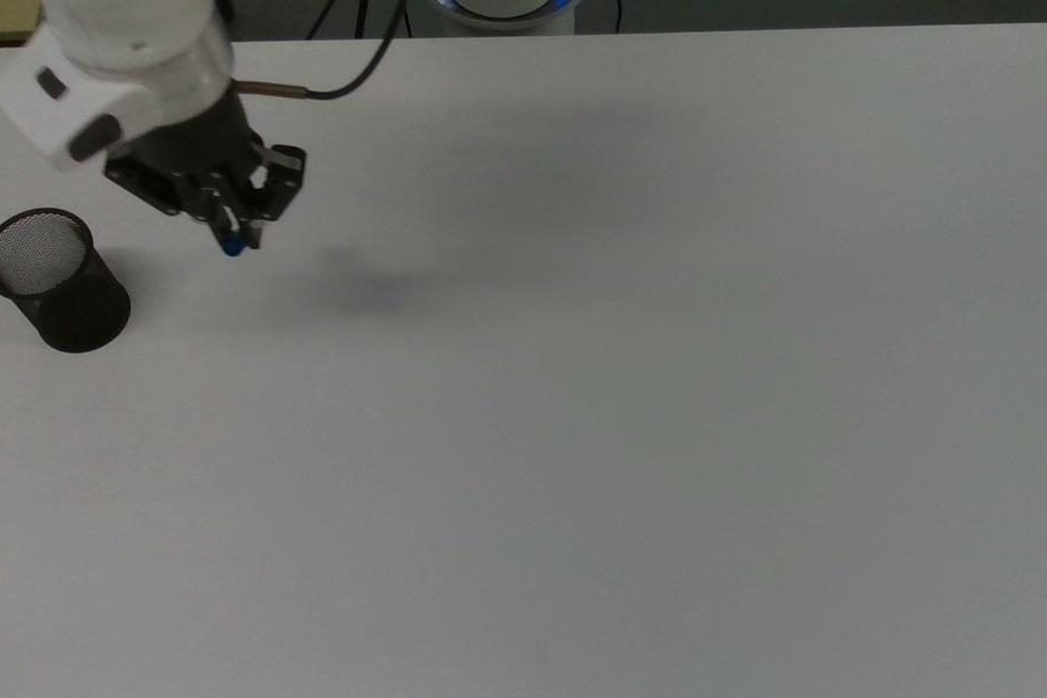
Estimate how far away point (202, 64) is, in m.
0.571
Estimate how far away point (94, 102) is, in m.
0.553
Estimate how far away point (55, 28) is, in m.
0.537
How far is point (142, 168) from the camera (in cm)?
69.2
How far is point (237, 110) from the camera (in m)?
0.637
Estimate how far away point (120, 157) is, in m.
0.681
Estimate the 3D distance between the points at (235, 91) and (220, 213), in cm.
14.1
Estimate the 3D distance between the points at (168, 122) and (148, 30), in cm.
8.0
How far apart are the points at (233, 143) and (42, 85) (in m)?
0.114
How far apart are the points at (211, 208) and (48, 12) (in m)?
0.214
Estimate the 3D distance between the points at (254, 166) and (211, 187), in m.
0.044
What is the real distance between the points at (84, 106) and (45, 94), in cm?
2.4
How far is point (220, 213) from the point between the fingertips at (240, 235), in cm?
2.4
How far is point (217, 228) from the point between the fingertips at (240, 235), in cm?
2.7
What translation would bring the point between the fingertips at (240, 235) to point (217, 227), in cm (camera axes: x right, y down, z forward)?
-0.8, -0.1, -2.5
